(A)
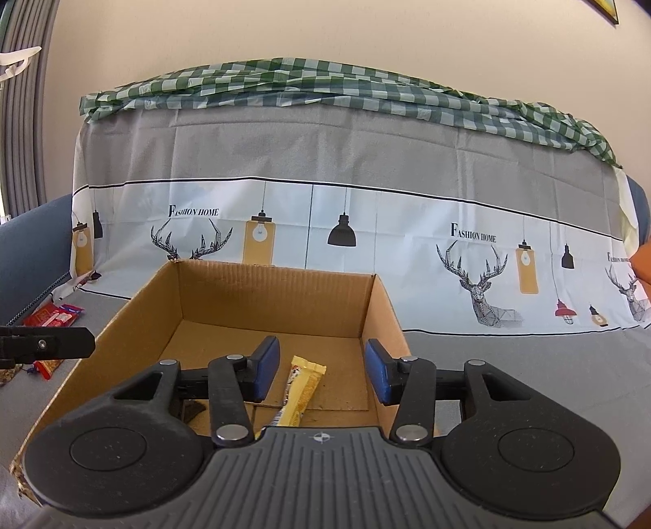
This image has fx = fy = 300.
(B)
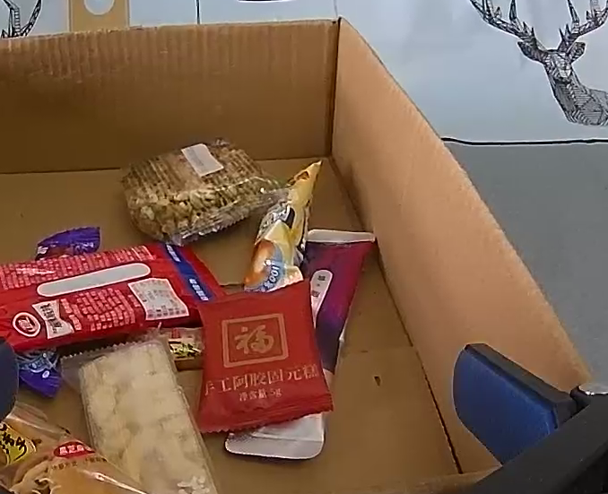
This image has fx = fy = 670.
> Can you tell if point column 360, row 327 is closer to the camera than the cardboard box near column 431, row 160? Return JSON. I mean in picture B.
{"value": false}
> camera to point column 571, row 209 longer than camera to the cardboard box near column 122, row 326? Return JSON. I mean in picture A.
{"value": true}
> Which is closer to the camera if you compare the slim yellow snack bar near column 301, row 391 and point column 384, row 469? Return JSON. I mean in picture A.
{"value": "point column 384, row 469"}
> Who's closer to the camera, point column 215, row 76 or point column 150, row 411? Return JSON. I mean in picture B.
{"value": "point column 150, row 411"}
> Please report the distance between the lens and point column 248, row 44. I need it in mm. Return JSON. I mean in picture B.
{"value_mm": 417}
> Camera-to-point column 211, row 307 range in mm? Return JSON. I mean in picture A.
{"value_mm": 406}
